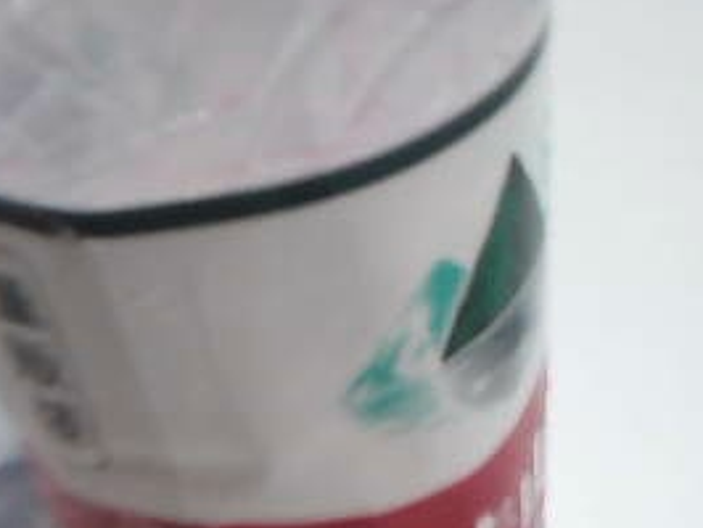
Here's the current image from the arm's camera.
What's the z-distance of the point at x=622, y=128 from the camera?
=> 32.2 centimeters
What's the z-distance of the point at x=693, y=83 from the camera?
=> 33.6 centimeters
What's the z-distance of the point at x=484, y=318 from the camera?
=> 10.7 centimeters
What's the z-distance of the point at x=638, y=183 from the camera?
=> 30.1 centimeters
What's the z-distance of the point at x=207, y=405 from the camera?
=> 10.2 centimeters
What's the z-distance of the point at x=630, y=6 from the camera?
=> 37.5 centimeters
